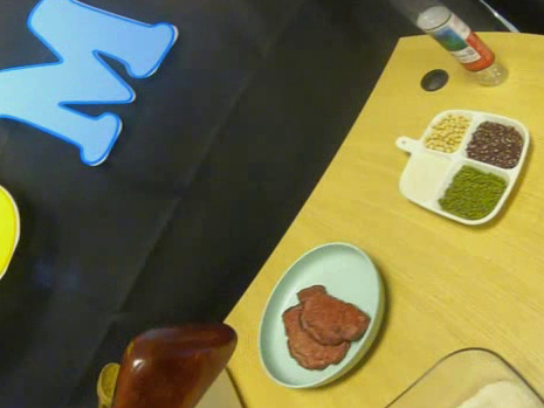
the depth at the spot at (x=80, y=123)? That's 62.4 cm.
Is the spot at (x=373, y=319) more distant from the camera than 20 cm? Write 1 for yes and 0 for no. 1
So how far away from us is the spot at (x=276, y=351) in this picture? It's 50.7 cm away.
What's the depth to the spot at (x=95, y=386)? Looks like 67.6 cm.
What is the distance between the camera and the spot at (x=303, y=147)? Maybe 77.6 cm.
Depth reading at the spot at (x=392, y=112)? The camera is 64.3 cm from the spot at (x=392, y=112).
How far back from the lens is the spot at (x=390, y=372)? It's roughly 37.3 cm from the lens.
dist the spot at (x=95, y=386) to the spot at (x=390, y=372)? About 66.4 cm, straight-line.
